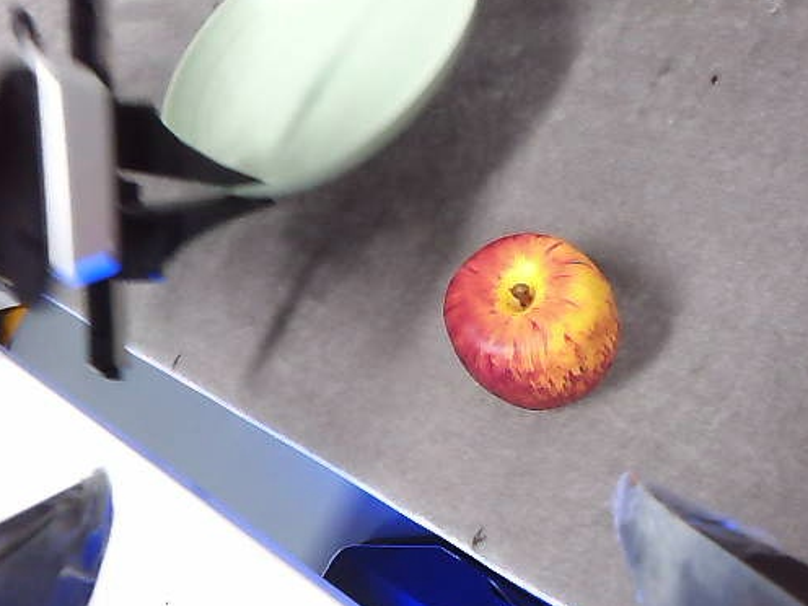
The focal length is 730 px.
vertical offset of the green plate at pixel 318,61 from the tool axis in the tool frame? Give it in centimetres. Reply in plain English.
In the gripper's own frame, the vertical correction needed to align with the green plate at pixel 318,61 is 8 centimetres up.
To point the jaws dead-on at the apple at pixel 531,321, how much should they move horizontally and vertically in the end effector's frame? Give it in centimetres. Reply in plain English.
The alignment correction needed for the apple at pixel 531,321 in gripper coordinates is 6 centimetres to the right and 2 centimetres down.
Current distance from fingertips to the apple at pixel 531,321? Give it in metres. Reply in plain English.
Distance from the claw tips to the apple at pixel 531,321 is estimated at 0.17 metres.
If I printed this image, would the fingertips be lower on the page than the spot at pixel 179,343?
Yes.
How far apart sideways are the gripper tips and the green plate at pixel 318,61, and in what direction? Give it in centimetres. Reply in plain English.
Relative to the jaws, the side-to-side position of the green plate at pixel 318,61 is 3 centimetres to the left.
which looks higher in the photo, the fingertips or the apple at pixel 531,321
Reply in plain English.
The apple at pixel 531,321 is higher in the photo.
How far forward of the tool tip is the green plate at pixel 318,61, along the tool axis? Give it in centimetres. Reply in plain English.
Measured along the approach axis, the fingertips are short of the green plate at pixel 318,61 by 34 centimetres.
